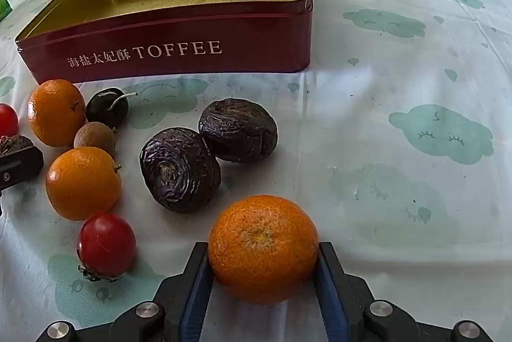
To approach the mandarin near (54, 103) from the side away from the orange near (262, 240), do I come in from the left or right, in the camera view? Left
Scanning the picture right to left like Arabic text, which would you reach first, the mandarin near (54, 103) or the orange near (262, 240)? The orange
